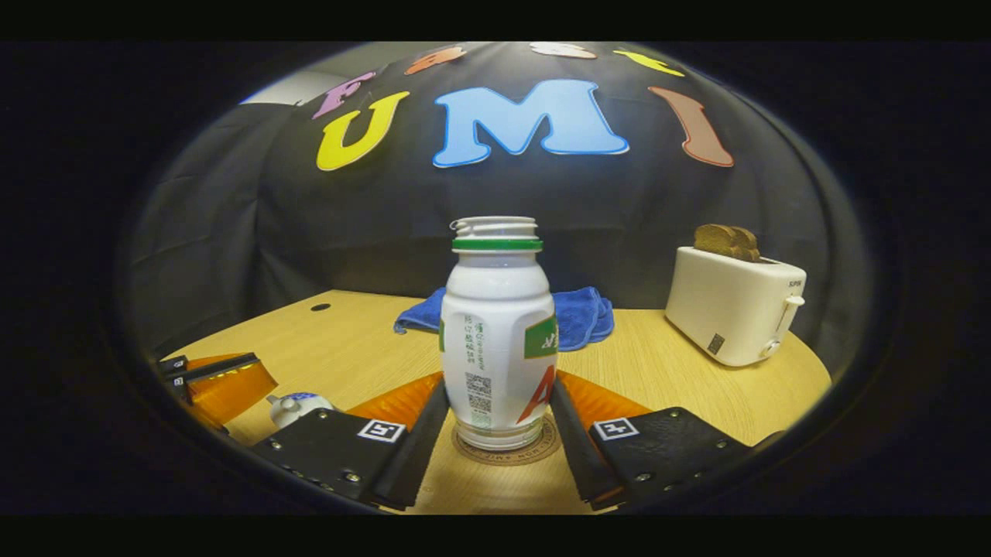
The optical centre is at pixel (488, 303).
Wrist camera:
**Question:** Provide the 3D position vector of the white bottle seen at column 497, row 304 in the camera's frame, axes x right, y down, z forward, in cm.
**Answer:** (0.3, 0.1, 9.9)

